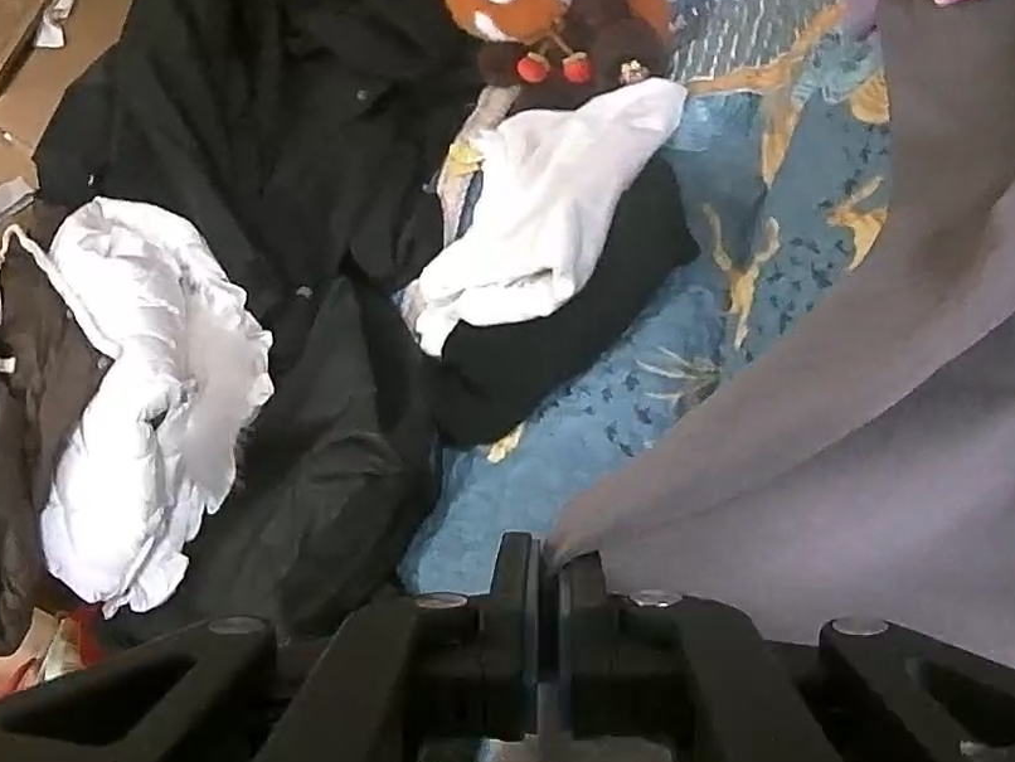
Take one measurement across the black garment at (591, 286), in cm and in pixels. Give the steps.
Physical size ≈ 24.7 cm
Edges: (437, 418), (681, 210)
Size in pixels = √((681 - 437)² + (418 - 210)²) = 321 px
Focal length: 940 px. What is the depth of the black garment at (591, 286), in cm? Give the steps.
Depth = focal length · physical size / size in pixels = 940 · 24.7 / 321 = 72.3 cm
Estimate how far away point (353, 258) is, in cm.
90.0
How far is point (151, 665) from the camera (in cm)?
7.8
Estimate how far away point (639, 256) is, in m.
0.644
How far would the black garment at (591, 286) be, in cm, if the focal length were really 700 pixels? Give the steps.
Depth = focal length · physical size / size in pixels = 700 · 24.7 / 321 = 53.9 cm
